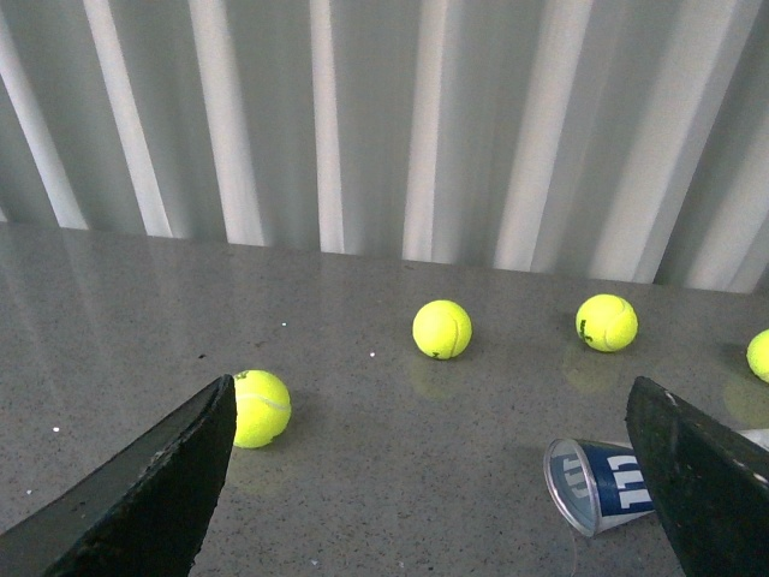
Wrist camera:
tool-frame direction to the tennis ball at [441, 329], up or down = Down
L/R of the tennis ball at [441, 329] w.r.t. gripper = Right
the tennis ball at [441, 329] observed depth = 52.5cm
